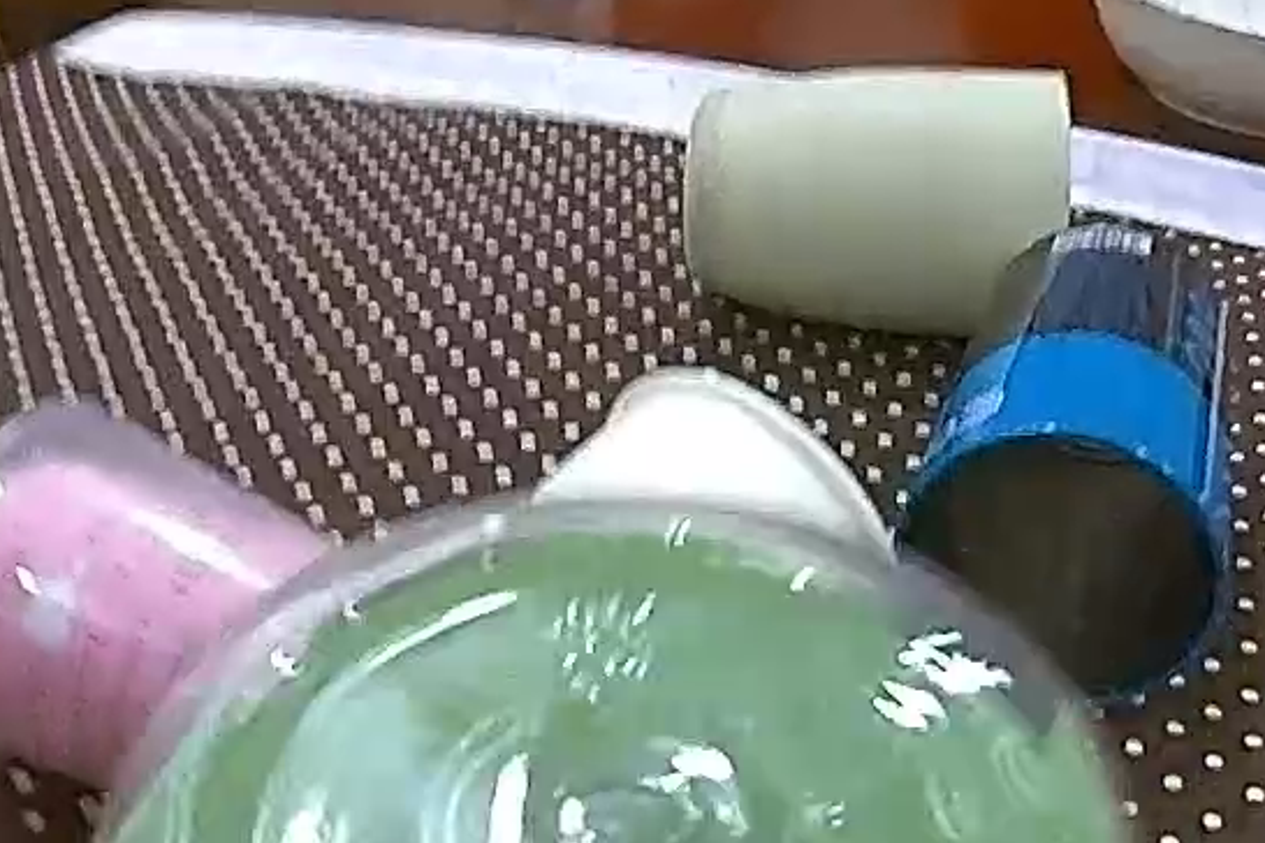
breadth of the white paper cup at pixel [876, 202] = 7.2 centimeters
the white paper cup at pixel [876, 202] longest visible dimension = 10.5 centimeters
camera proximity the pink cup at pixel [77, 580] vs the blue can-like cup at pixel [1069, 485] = the pink cup
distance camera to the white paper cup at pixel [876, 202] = 37.9 centimeters
